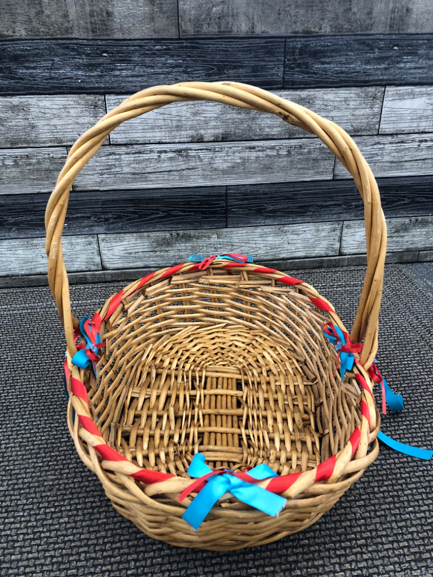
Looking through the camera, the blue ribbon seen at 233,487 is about 19 inches away.
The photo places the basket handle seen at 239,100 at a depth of 21 inches.
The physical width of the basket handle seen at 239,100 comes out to 12 inches.
